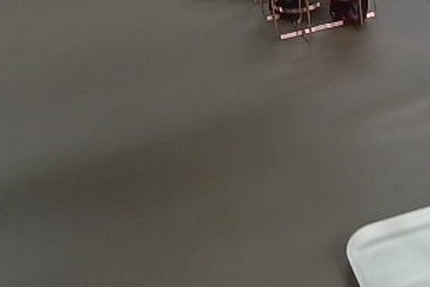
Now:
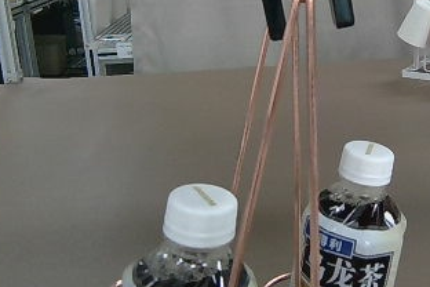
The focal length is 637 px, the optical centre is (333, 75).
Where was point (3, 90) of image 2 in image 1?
out of view
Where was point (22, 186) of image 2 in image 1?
out of view
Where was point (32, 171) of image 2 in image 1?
out of view
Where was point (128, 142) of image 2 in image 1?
out of view
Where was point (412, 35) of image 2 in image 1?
out of view
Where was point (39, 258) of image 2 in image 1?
out of view
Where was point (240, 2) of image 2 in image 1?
out of view
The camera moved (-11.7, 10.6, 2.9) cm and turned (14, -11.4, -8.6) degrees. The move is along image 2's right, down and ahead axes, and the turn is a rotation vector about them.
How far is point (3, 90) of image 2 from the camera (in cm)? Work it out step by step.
In image 1: out of view, so can't triangulate
Depth by eye ≈ 138.0 cm
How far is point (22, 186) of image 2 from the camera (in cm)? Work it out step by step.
In image 1: out of view, so can't triangulate
Depth by eye ≈ 86.5 cm
